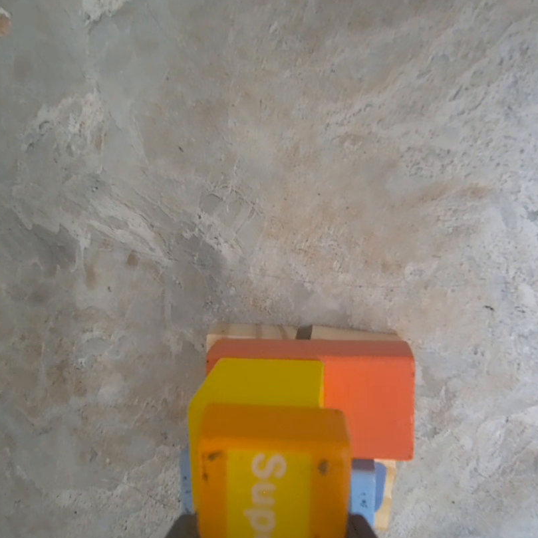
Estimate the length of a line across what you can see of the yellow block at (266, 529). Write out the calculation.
Real size: about 2.7 cm
Opposite edges: (200, 528), (345, 531)
Size in the image = sqrt((345 - 200)^2 + (531 - 528)^2) = 145 px
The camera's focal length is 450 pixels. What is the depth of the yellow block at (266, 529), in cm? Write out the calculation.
Distance from the camera = focal length * real size / size in the image = 450 * 2.7 / 145 = 8.4 cm
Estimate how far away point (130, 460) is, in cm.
17.7
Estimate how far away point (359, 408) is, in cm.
12.8
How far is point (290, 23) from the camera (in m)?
0.14
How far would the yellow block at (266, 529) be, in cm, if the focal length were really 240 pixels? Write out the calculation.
Distance from the camera = focal length * real size / size in the image = 240 * 2.7 / 145 = 4.5 cm
